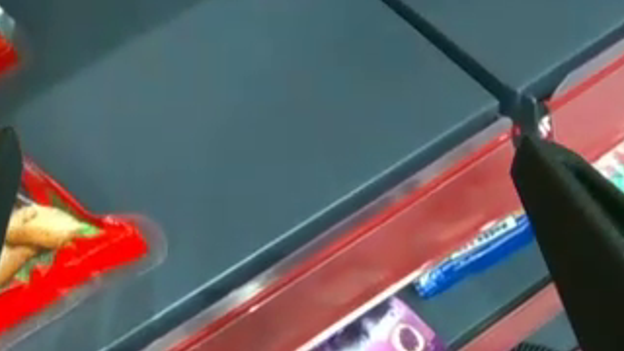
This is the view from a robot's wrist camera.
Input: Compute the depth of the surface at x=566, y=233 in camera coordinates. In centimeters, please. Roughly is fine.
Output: Approximately 12cm
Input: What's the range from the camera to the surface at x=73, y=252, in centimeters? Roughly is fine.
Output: Approximately 23cm
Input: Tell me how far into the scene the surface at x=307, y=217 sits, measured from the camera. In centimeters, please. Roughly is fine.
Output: Approximately 25cm
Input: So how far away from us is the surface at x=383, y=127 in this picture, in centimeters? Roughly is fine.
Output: Approximately 27cm
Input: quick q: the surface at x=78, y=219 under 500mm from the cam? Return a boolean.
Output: True
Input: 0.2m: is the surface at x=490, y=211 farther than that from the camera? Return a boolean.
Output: True
